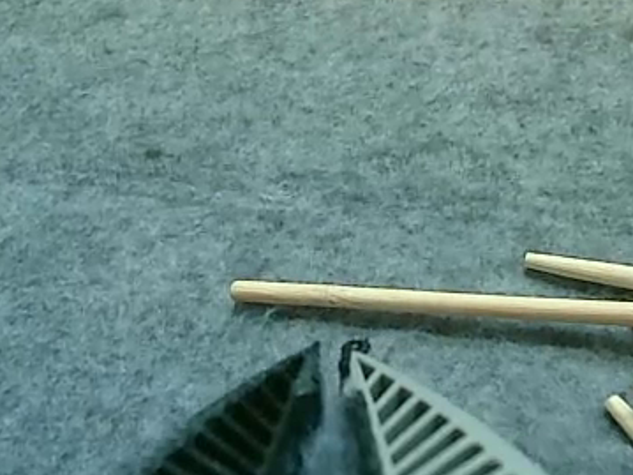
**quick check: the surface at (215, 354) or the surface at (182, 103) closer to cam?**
surface at (215, 354)

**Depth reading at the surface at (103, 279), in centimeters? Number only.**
22.1

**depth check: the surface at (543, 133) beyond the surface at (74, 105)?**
No.

